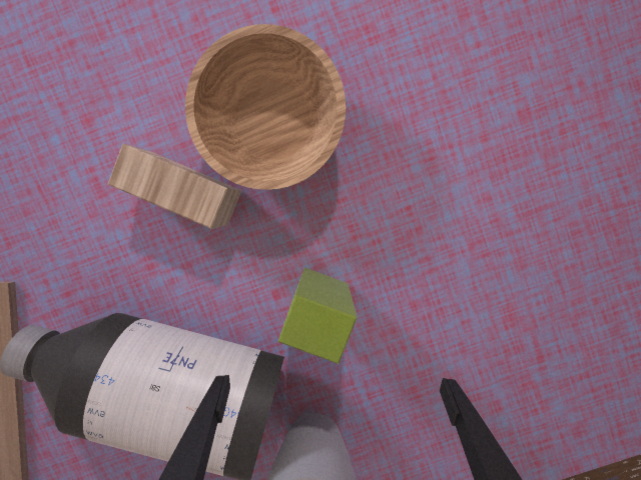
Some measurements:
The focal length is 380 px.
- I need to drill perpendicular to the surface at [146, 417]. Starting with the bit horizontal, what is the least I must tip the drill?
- 84 deg
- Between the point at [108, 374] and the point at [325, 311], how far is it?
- 11.7 centimeters
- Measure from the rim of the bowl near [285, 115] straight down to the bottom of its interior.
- 3.3 centimeters
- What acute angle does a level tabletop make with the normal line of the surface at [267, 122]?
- 90 deg
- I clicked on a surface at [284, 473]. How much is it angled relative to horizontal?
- 87 deg
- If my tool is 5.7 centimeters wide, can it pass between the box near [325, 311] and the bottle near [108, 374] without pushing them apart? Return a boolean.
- false
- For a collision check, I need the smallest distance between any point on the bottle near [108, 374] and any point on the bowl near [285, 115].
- 9.3 centimeters
